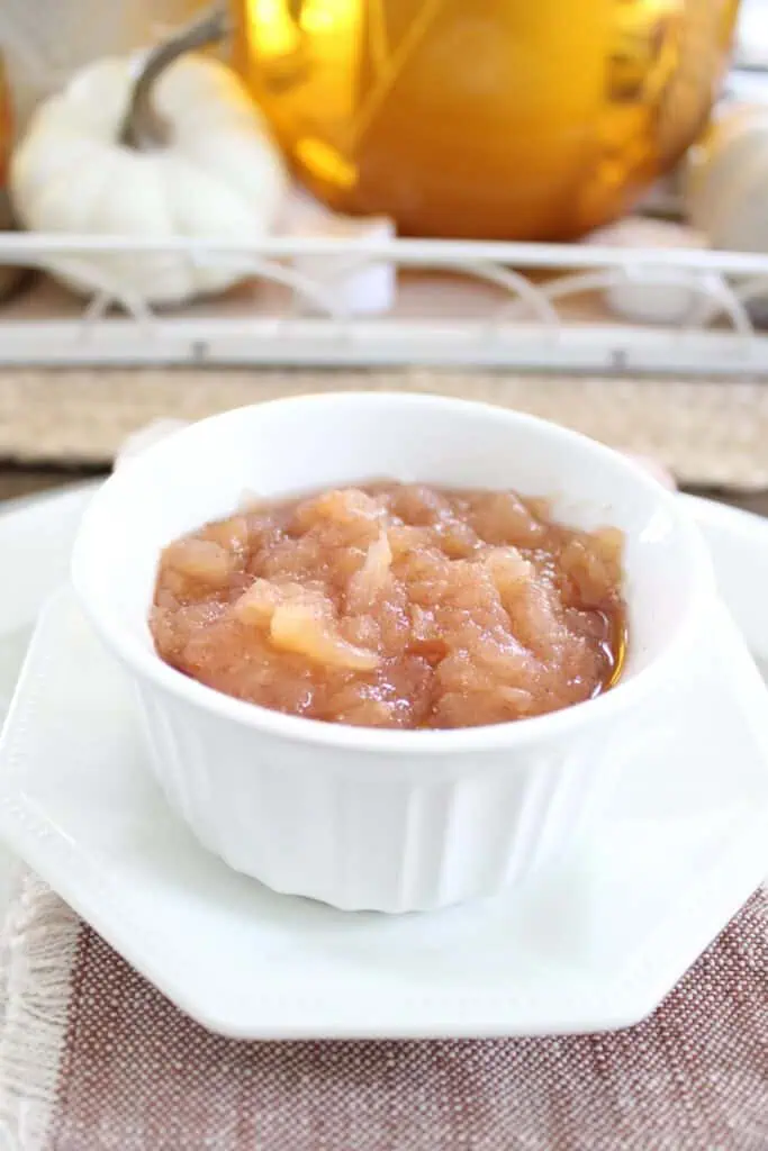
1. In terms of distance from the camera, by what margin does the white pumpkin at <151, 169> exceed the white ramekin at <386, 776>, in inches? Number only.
8.5
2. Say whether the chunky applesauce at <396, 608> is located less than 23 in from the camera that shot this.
yes
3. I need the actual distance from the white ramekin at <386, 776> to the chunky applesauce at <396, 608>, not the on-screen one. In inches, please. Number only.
1.5
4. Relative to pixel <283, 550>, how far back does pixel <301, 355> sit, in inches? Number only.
6.7
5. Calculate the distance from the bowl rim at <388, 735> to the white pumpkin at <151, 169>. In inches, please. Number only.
10.4
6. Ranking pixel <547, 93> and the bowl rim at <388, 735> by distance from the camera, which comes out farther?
pixel <547, 93>
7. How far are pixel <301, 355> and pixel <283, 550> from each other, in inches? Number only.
7.0
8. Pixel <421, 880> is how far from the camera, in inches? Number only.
11.4
